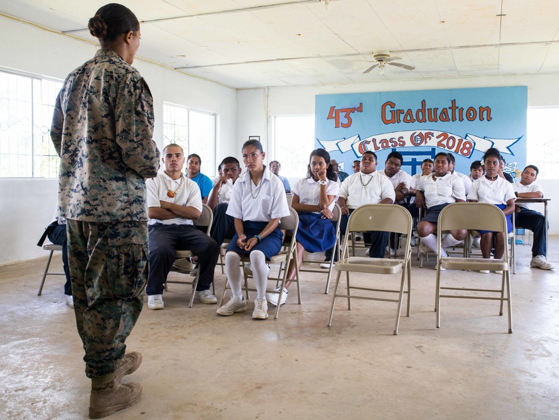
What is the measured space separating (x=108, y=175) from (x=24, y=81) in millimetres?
5173

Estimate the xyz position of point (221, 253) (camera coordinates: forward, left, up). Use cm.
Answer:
(435, 52, -39)

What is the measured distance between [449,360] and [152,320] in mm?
2027

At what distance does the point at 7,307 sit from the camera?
12.8 feet

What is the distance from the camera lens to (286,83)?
1049cm

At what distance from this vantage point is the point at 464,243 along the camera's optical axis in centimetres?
561

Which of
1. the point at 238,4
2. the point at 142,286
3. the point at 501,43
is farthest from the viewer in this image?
the point at 501,43

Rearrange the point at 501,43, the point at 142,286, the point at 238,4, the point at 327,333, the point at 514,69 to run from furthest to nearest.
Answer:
the point at 514,69, the point at 501,43, the point at 238,4, the point at 327,333, the point at 142,286

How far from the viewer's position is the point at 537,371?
2.59 m

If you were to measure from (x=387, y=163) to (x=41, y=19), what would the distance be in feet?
16.1

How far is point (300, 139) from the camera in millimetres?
10918

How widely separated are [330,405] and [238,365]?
0.67 m

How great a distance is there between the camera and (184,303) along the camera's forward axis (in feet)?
13.3

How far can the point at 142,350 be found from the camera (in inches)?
115

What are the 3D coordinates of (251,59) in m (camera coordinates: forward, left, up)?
(8.33, 0.47, 2.55)

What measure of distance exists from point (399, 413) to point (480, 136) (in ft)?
27.6

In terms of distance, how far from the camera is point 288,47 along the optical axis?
24.5 ft

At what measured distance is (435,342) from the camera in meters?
3.08

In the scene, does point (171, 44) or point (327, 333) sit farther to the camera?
point (171, 44)

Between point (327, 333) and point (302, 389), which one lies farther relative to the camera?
point (327, 333)

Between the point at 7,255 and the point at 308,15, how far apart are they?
183 inches

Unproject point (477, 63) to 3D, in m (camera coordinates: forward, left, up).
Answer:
(8.40, -3.41, 2.52)

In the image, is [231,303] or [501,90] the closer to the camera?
[231,303]
